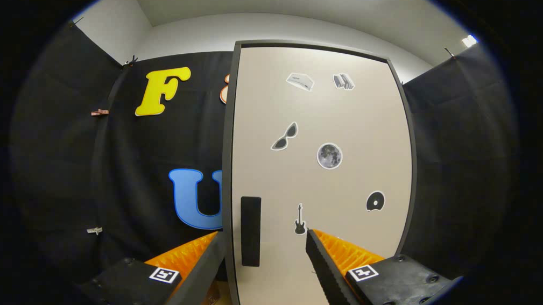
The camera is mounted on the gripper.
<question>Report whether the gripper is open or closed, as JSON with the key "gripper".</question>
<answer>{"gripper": "open"}</answer>
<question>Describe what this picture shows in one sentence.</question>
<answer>A gripper with orange parts and square markers faces a pale door with a black handle and several stickers, with black fabric and large colourful letters behind it.</answer>
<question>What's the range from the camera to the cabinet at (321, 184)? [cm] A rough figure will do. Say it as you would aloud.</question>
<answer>Twenty-seven centimetres.</answer>
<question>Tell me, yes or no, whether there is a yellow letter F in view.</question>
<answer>Yes, there is.</answer>
